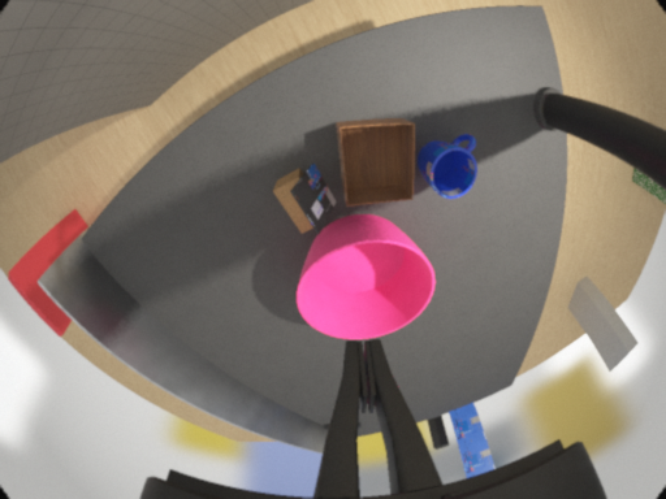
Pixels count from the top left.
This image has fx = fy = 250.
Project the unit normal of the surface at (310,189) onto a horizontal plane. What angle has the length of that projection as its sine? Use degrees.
67

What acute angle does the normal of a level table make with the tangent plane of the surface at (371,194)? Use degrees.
1

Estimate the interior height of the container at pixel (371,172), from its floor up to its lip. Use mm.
58

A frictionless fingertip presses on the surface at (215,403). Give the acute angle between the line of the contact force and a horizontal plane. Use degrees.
0

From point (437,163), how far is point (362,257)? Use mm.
230

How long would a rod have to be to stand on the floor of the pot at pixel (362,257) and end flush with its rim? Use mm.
110

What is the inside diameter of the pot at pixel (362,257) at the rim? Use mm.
224

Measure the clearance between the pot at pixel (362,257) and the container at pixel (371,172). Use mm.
35

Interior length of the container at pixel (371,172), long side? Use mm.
113

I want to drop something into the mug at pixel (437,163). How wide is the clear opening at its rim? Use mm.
73

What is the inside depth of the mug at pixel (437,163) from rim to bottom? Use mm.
66

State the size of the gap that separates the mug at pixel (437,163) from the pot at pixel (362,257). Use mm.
84

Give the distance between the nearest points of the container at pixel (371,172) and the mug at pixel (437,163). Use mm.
21

